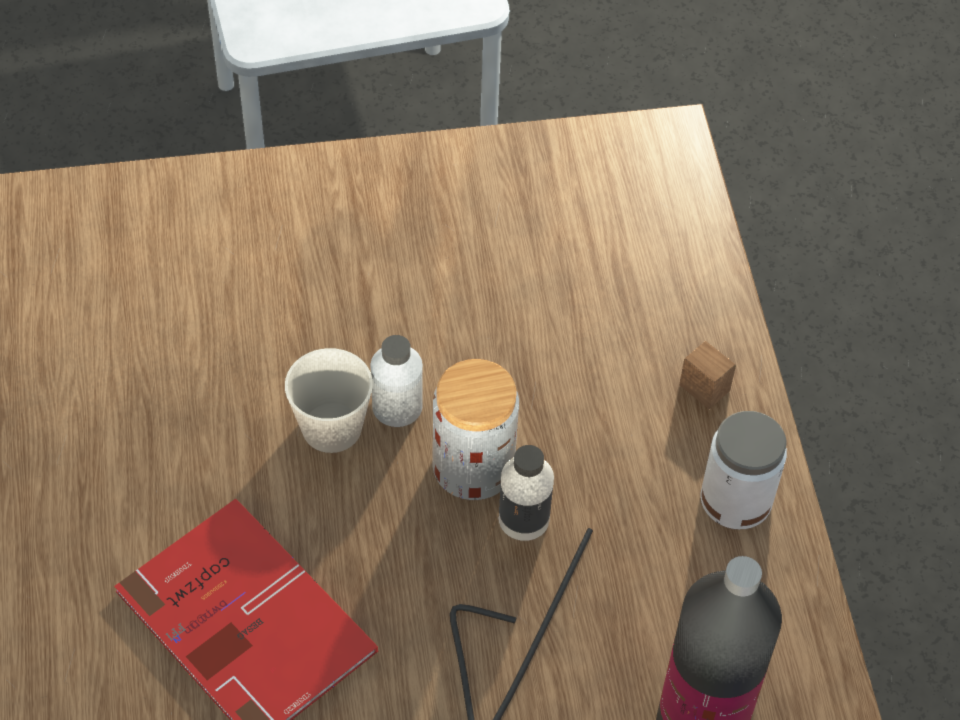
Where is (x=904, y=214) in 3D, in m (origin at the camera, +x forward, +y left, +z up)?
(3.316, -0.729, 0.250)

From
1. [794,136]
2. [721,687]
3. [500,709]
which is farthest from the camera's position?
[794,136]

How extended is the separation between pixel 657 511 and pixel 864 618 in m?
0.959

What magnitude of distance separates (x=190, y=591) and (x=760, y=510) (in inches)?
23.09

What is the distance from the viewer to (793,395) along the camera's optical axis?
3096mm

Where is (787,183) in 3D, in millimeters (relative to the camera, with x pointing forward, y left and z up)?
(3349, -534, 306)

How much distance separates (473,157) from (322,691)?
70.9 centimetres

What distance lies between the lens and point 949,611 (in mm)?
2881

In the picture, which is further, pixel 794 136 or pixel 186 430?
pixel 794 136

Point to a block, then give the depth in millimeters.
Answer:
(707,374), 2060 millimeters

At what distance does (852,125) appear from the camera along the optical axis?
3.429m

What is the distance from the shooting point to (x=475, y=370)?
1.942 metres

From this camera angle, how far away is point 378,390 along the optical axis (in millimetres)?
2030

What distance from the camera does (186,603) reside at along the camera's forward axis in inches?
76.19

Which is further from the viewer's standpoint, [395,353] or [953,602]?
[953,602]

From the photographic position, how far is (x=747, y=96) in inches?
136.34

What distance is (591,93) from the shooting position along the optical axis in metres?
3.458

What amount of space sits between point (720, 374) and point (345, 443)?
1.332 ft
